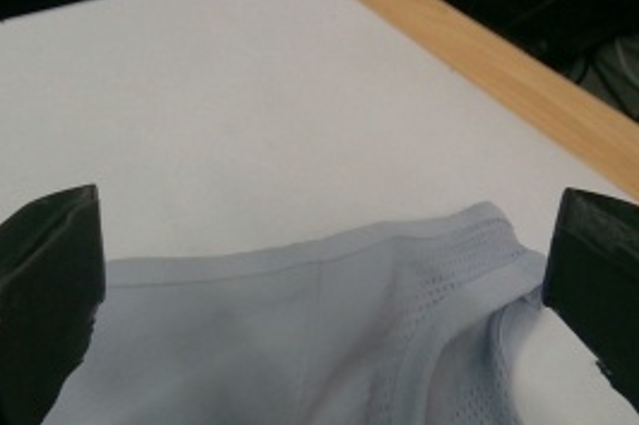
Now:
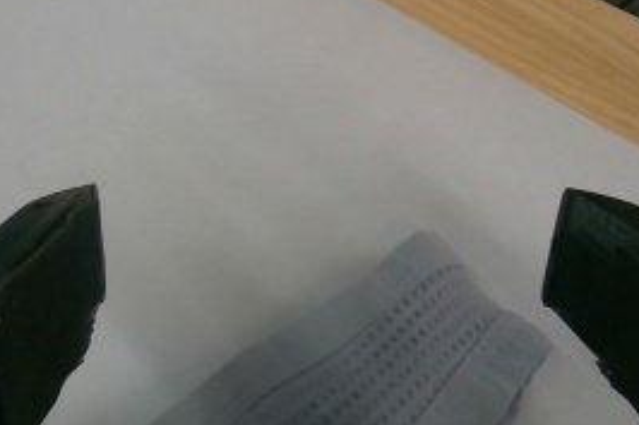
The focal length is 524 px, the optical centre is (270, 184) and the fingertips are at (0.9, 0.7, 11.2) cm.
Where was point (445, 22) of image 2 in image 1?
[515, 112]
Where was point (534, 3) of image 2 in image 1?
[582, 114]
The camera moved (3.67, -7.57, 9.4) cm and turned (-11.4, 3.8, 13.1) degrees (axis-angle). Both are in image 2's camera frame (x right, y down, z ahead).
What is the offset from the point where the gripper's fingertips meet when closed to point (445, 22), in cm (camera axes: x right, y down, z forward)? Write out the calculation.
Match in image 1: (515, 112)
Lens distortion: small
Without the rotation = (515, 112) rotated by (11.4, -3.8, -13.1) degrees = (452, -47)
Parallax in y = -47 − 22 = -69 px
Pixels from centre = -47 − 184 = -231 px
Depth = (focal length × move down − pixels from centre × move ahead) / parallax = (524 × (-7.57) − (-231) × 9.4) / (-69) = (-3966.68 − (-2171.4)) / (-69) = -1795.28 / (-69) = 26.0 cm
Right of the camera = (x − centre x) × depth / focal length = (445 − 270) × 26.0 / 524 = 8.7 cm
Down from the camera = (y − centre y) × depth / focal length = (22 − 184) × 26.0 / 524 = -8.0 cm
Offset = (right, down, depth) − fingertips = (8.7, -8.0, 26.0) − (0.9, 0.7, 11.2) = (7.8, -8.7, 14.8) cm
Is that point where the fingertips would close? no
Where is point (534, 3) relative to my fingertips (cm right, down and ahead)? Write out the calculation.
Match in image 1: (582, 114)
Lens distortion: small
Without the rotation = (582, 114) rotated by (11.4, -3.8, -13.1) degrees = (518, -59)
Parallax in y = -59 − 3 = -62 px
Pixels from centre = -59 − 184 = -243 px
Depth = (focal length × move down − pixels from centre × move ahead) / parallax = (524 × (-7.57) − (-243) × 9.4) / (-62) = (-3966.68 − (-2284.2)) / (-62) = -1682.48 / (-62) = 27.1 cm
Right of the camera ≈ 13.8 cm
Down from the camera ≈ -9.4 cm
Offset = (right, down, depth) − fingertips = (13.8, -9.4, 27.1) − (0.9, 0.7, 11.2) = (12.9, -10.1, 15.9) cm
Is that point where the fingertips would close? no
